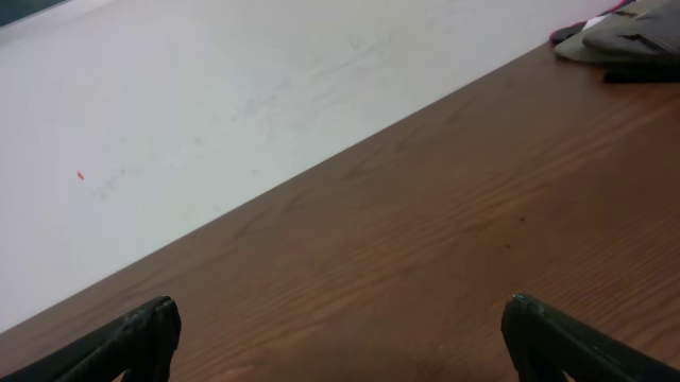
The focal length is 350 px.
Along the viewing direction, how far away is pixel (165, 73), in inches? 20.2in
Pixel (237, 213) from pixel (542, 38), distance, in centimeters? 69.2cm
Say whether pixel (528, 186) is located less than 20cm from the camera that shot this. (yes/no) No
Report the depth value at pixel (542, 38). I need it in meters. 0.696m
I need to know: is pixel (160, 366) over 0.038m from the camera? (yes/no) Yes
